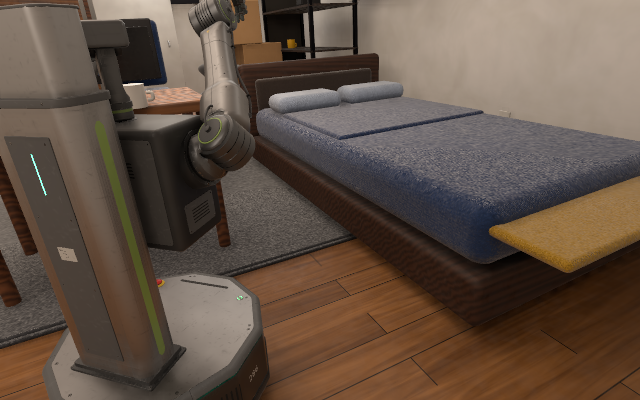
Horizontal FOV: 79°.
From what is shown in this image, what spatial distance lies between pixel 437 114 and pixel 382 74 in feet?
5.54

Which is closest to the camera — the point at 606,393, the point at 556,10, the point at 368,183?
the point at 606,393

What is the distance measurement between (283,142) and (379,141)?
86.9 cm

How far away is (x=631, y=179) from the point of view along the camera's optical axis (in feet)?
5.03

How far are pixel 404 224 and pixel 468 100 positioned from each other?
72.94 inches

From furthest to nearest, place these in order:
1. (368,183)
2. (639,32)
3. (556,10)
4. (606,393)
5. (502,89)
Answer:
(502,89) > (556,10) > (639,32) > (368,183) > (606,393)

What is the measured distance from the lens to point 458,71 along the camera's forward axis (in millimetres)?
3094

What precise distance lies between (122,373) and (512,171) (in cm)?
146.7

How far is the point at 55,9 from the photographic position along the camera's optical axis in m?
0.65

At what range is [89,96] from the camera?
2.325ft

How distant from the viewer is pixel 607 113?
220.7 cm

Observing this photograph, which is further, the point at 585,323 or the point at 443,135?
the point at 443,135

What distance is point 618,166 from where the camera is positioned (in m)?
1.53

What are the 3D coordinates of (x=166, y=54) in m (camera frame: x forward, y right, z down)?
(4.901, -1.950, -1.848)

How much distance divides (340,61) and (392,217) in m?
2.13

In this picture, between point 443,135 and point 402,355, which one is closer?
point 402,355

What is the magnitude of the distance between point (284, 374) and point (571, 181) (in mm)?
1231

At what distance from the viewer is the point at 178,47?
16.196ft

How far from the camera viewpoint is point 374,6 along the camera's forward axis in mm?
3851

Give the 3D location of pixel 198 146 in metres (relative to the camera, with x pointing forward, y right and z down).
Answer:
(0.862, -0.271, -0.120)

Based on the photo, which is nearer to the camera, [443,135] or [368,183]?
[368,183]

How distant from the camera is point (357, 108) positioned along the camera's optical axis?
2.81 meters

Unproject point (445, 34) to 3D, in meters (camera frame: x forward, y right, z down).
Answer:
(3.128, 1.017, -1.342)
